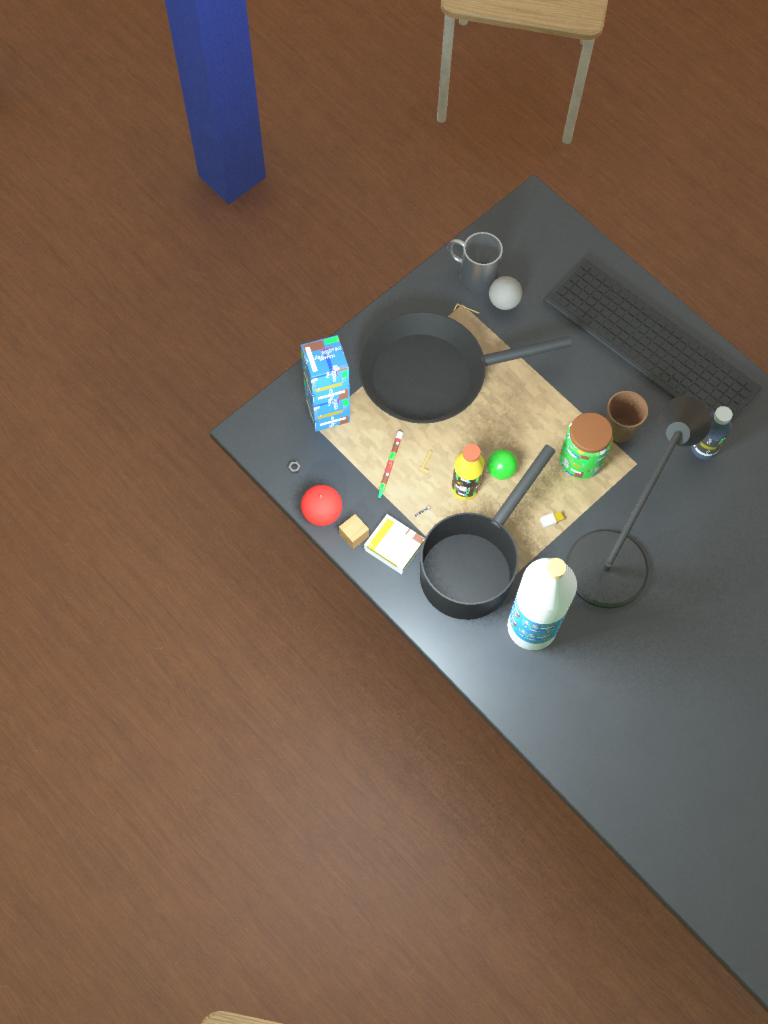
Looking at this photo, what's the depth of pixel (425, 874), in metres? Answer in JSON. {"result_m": 3.05}
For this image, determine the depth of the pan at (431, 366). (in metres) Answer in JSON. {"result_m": 2.49}
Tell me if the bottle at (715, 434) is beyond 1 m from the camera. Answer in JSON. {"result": true}
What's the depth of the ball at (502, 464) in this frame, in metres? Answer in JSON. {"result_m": 2.35}
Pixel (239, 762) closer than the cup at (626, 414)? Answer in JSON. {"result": false}
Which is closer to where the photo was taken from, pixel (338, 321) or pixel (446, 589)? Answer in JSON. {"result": "pixel (446, 589)"}
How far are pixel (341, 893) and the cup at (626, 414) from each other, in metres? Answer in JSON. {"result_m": 1.35}
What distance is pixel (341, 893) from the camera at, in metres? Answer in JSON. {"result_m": 3.03}
